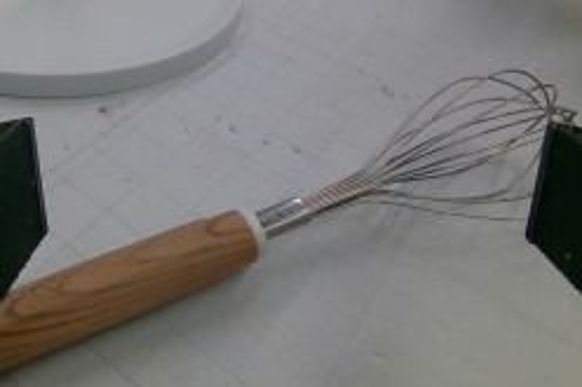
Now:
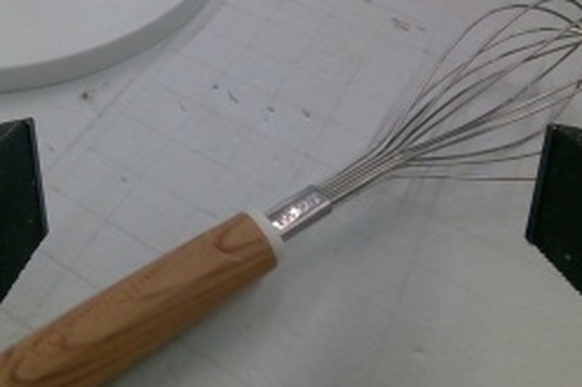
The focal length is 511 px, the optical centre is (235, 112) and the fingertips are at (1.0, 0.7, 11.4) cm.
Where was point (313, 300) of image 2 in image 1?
[287, 298]
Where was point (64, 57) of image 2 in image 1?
[90, 74]
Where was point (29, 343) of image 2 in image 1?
[28, 288]
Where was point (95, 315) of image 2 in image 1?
[91, 271]
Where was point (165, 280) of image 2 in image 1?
[158, 250]
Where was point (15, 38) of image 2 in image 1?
[49, 54]
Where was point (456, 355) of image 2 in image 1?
[413, 365]
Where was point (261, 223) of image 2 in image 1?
[249, 218]
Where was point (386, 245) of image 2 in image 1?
[357, 264]
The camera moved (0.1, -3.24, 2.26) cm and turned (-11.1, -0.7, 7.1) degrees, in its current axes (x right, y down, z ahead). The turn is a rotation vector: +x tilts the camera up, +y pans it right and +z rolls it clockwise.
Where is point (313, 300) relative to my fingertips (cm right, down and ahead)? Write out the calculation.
Same point in image 1: (287, 298)
Lens distortion: small
With the camera's turn undone = (287, 298) rotated by (11.1, 0.7, -7.1) degrees = (306, 185)
Disparity in y = 185 - 300 = -115 px
Pixels from centre = 185 - 112 = 73 px
Depth = (focal length * move down - pixels from centre * move ahead) / disparity = (511 * (-3.24) - 73 * 2.26) / (-115) = (-1655.64 - 164.98) / (-115) = -1820.62 / (-115) = 15.8 cm
Right of the camera = (x - centre x) * depth / focal length = (313 - 235) * 15.8 / 511 = 2.4 cm
Down from the camera = (y - centre y) * depth / focal length = (300 - 112) * 15.8 / 511 = 5.8 cm
From the fingertips = (right, down, depth) - fingertips = (2.4, 5.8, 15.8) - (1.0, 0.7, 11.4) = (1.4, 5.1, 4.4) cm
Between the fingers? no
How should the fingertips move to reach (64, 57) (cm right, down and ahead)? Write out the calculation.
Same point in image 1: (90, 74)
Lens distortion: small
With the camera's turn undone = (90, 74) rotated by (11.1, 0.7, -7.1) degrees = (82, -9)
Disparity in y = -9 - 57 = -66 px
Pixels from centre = -9 - 112 = -121 px
Depth = (focal length * move down - pixels from centre * move ahead) / disparity = (511 * (-3.24) - (-121) * 2.26) / (-66) = (-1655.64 - (-273.46)) / (-66) = -1382.18 / (-66) = 20.9 cm
Right of the camera = (x - centre x) * depth / focal length = (64 - 235) * 20.9 / 511 = -7.0 cm
Down from the camera = (y - centre y) * depth / focal length = (57 - 112) * 20.9 / 511 = -2.2 cm
From the fingertips = (right, down, depth) - fingertips = (-7.0, -2.2, 20.9) - (1.0, 0.7, 11.4) = (-8.0, -2.9, 9.5) cm
Between the fingers? no
